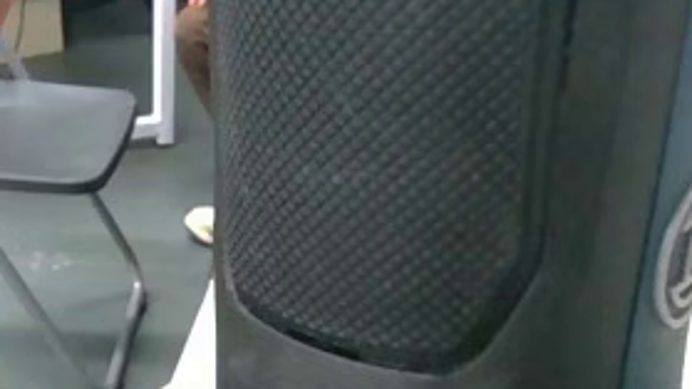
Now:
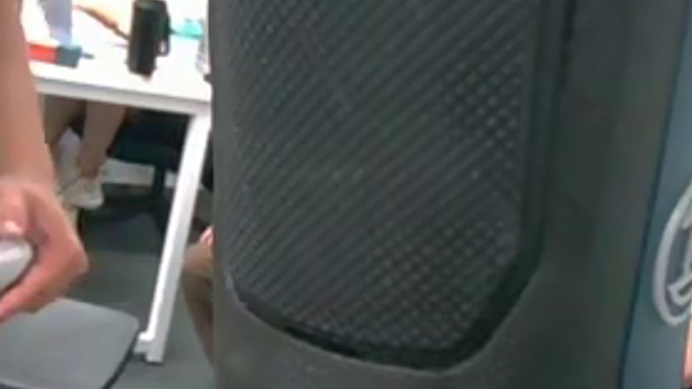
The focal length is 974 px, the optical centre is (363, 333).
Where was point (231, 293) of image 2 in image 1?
on the gripper
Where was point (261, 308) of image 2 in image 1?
on the gripper
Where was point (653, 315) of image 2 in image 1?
on the gripper
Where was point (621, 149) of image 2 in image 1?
on the gripper
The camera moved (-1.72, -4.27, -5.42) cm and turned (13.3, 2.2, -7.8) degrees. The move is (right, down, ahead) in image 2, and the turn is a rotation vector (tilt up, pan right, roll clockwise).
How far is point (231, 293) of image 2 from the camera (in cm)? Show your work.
Match in image 1: it moves with the camera, so can't triangulate
Estimated depth ≈ 7.1 cm
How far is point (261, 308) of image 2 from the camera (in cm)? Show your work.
Match in image 1: it moves with the camera, so can't triangulate
Estimated depth ≈ 6.9 cm
